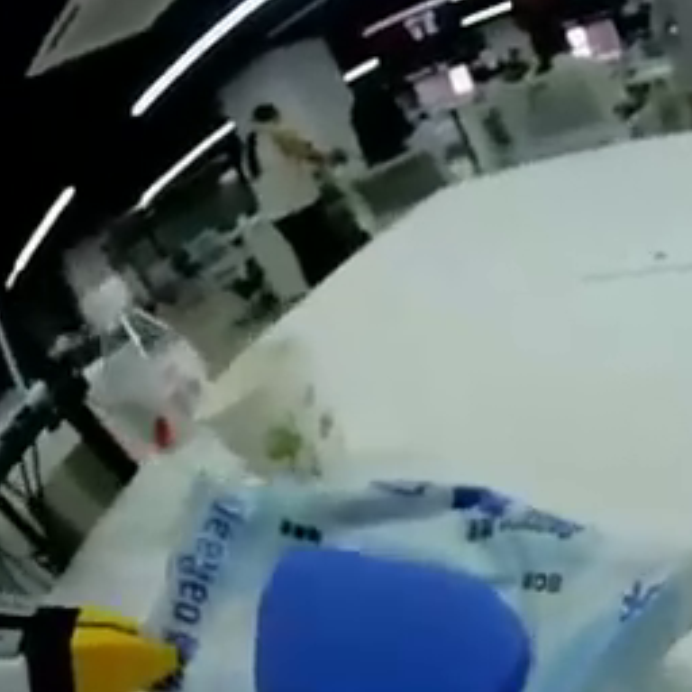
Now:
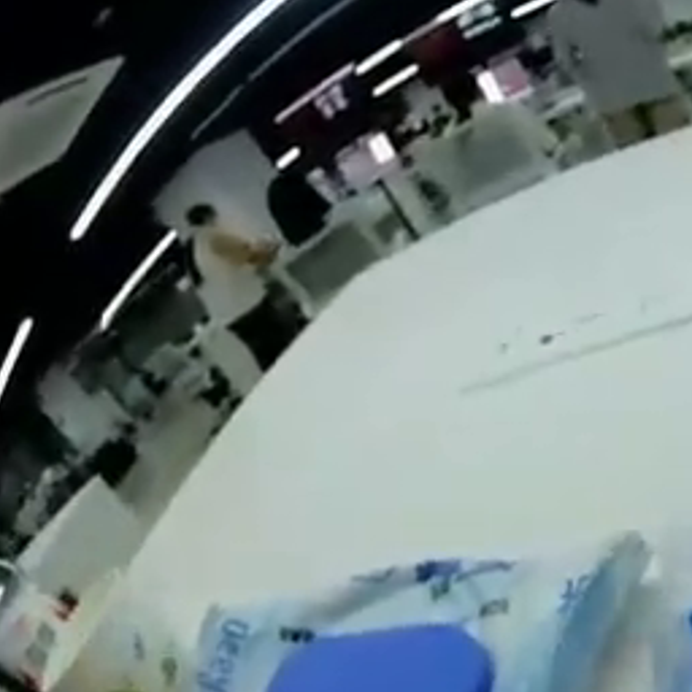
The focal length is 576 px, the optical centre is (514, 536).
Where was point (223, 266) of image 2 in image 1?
[285, 162]
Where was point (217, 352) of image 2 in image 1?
[258, 245]
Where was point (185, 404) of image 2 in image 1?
[213, 292]
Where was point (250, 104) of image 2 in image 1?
[331, 14]
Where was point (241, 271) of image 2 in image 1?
[301, 170]
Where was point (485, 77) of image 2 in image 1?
[576, 32]
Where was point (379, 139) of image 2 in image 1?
[459, 71]
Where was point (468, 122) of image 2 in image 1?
[548, 72]
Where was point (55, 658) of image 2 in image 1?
[203, 409]
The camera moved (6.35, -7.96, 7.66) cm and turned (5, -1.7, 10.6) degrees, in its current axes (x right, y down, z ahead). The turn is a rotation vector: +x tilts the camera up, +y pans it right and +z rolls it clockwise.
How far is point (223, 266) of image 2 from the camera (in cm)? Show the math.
Match in image 1: (285, 162)
Lens distortion: too large to triangulate
Depth by eye ≈ 249.1 cm
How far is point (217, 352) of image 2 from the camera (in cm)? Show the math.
Match in image 1: (258, 245)
Lens distortion: too large to triangulate
Depth by eye ≈ 318.5 cm
